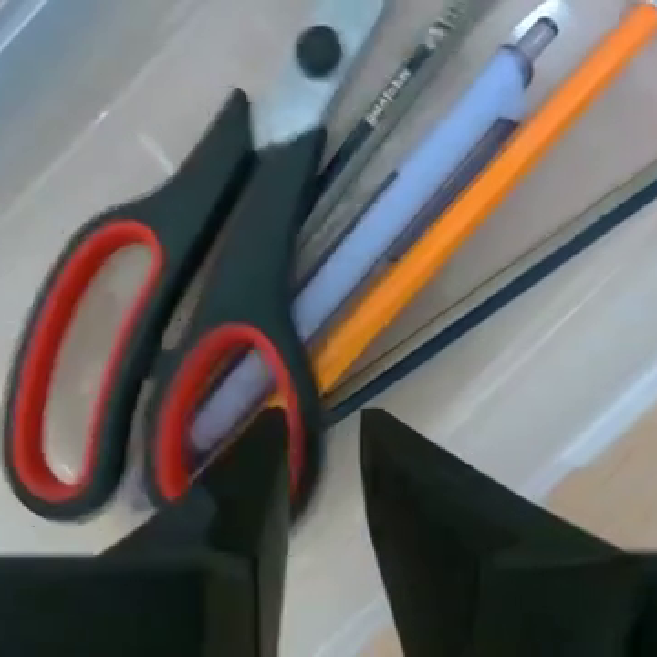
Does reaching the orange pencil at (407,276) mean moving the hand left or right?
Right
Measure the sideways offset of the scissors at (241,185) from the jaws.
Left by 17 millimetres
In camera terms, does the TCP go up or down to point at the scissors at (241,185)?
Up
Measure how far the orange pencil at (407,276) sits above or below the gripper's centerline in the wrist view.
Up by 23 millimetres
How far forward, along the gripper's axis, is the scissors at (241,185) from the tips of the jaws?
About 35 millimetres
